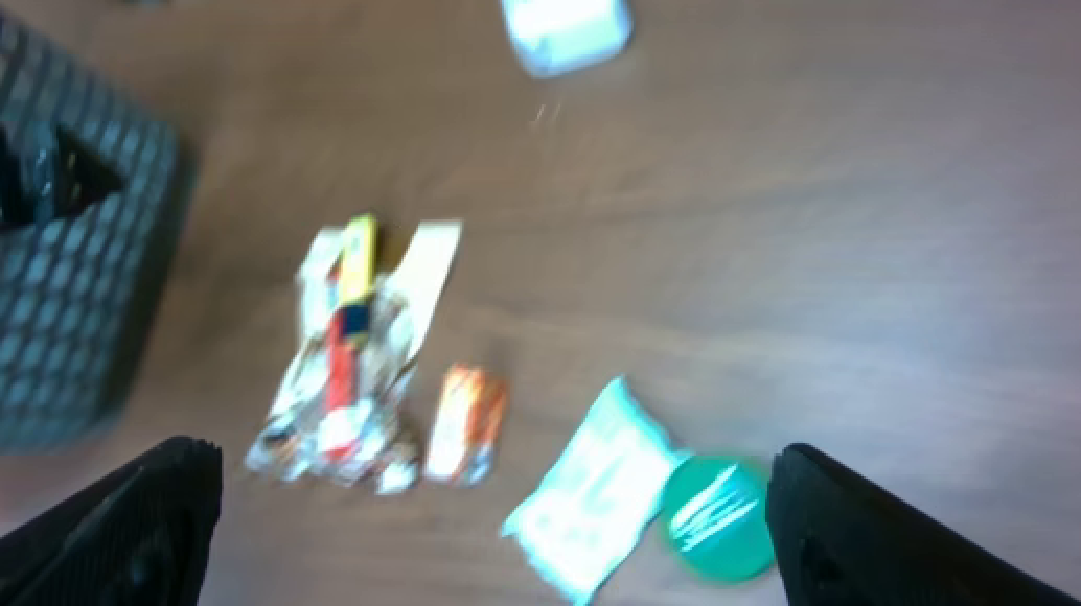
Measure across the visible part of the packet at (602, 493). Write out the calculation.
Real span ≈ 7.0 cm
Edges: (558, 460), (645, 525)
Span in pixels = √((645 - 558)² + (525 - 460)²) = 109 px
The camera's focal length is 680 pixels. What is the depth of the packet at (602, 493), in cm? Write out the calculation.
Distance = focal length · real span / span in pixels = 680 · 7.0 / 109 = 43.7 cm
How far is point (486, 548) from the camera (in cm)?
49.3
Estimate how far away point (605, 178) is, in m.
0.548
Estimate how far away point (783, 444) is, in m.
0.432
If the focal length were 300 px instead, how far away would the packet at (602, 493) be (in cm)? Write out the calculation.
Distance = focal length · real span / span in pixels = 300 · 7.0 / 109 = 19.3 cm
